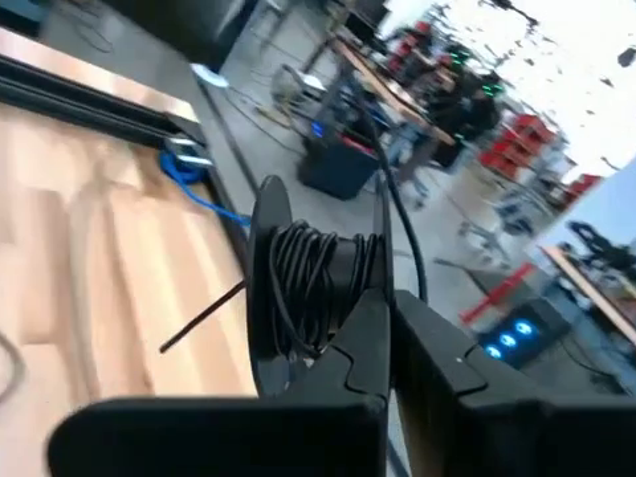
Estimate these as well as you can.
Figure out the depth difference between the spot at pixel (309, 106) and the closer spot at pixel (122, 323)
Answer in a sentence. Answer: Seen from the camera, the spot at pixel (309, 106) lies further off than the spot at pixel (122, 323) by about 3.63 meters.
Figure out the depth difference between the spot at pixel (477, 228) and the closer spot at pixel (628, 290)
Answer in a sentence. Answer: Seen from the camera, the spot at pixel (477, 228) lies further off than the spot at pixel (628, 290) by about 1.88 meters.
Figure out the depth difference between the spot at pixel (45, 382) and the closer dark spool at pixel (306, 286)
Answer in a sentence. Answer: Seen from the camera, the spot at pixel (45, 382) lies further off than the dark spool at pixel (306, 286) by about 0.19 meters.
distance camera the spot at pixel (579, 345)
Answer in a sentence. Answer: From the lens, the spot at pixel (579, 345) is about 2.76 meters away.
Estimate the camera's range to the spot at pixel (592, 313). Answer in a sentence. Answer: In camera coordinates, the spot at pixel (592, 313) has a depth of 2.63 meters.
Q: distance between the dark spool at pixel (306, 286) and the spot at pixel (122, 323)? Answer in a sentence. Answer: The dark spool at pixel (306, 286) and the spot at pixel (122, 323) sit about 0.31 meters from each other.
